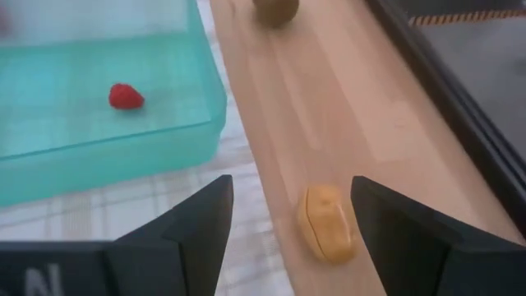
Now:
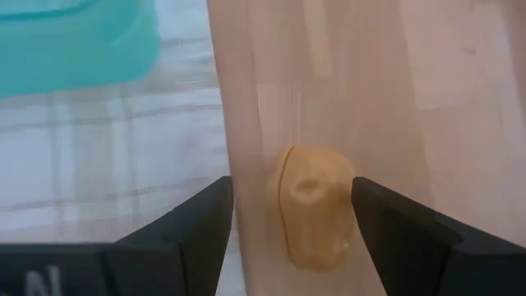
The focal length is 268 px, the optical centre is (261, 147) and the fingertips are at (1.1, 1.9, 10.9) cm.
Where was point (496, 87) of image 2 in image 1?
[420, 145]
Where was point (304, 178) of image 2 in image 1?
[322, 200]
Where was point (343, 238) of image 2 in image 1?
[351, 233]
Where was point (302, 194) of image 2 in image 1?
[323, 208]
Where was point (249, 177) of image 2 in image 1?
[282, 215]
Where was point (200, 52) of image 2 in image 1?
[240, 143]
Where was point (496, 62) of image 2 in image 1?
[416, 132]
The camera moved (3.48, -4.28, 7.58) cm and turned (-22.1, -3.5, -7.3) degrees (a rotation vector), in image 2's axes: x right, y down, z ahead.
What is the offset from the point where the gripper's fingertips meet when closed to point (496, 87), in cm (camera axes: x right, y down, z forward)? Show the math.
Match in image 1: (420, 145)
Lens distortion: small
With the camera's turn undone = (420, 145) rotated by (22.1, 3.5, 7.3) degrees = (461, 58)
Shift in x = 461 − 496 = -35 px
Pixels from centre = 461 − 261 = 200 px
Depth = (focal length × move right − pixels from centre × move ahead) / shift = (268 × 3.48 − 200 × 7.58) / (-35) = (932.64 − 1516) / (-35) = -583.36 / (-35) = 16.7 cm
Right of the camera ≈ 14.8 cm
Down from the camera ≈ -3.8 cm
From the fingertips = (right, down, depth) − fingertips = (14.8, -3.8, 16.7) − (1.1, 1.9, 10.9) = (13.7, -5.7, 5.8) cm
Between the fingers? no
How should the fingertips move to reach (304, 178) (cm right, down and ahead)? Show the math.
Match in image 1: (322, 200)
Lens distortion: small
With the camera's turn undone = (322, 200) rotated by (22.1, 3.5, 7.3) degrees = (339, 104)
Shift in y = 104 − 178 = -74 px
Pixels from centre = 104 − 147 = -43 px
Depth = (focal length × move down − pixels from centre × move ahead) / shift = (268 × (-4.28) − (-43) × 7.58) / (-74) = (-1147.04 − (-325.94)) / (-74) = -821.1 / (-74) = 11.1 cm
Right of the camera = (x − centre x) × depth / focal length = (304 − 261) × 11.1 / 268 = 1.8 cm
Down from the camera = (y − centre y) × depth / focal length = (178 − 147) × 11.1 / 268 = 1.3 cm
From the fingertips = (right, down, depth) − fingertips = (1.8, 1.3, 11.1) − (1.1, 1.9, 10.9) = (0.7, -0.6, 0.2) cm
Between the fingers? yes
